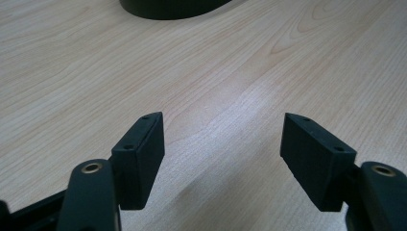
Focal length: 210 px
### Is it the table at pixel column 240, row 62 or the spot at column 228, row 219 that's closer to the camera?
spot at column 228, row 219

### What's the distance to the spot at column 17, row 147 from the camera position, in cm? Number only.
14.3

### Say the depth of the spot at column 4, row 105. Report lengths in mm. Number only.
168

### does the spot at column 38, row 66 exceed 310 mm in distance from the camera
nope

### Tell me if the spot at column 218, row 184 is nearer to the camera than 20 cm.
yep

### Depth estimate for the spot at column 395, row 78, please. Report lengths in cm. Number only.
16.4

